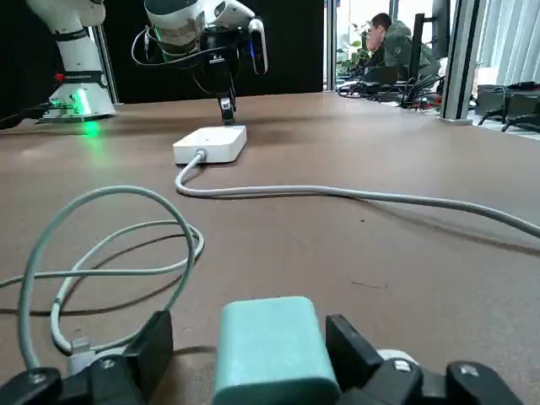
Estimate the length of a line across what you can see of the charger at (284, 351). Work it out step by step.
Actual size ≈ 4.0 cm
Edge pixels: (217, 351), (327, 351)
Apparent size = 327 − 217 = 110 px
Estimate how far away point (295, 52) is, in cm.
161.8
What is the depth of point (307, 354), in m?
0.112
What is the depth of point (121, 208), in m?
0.316
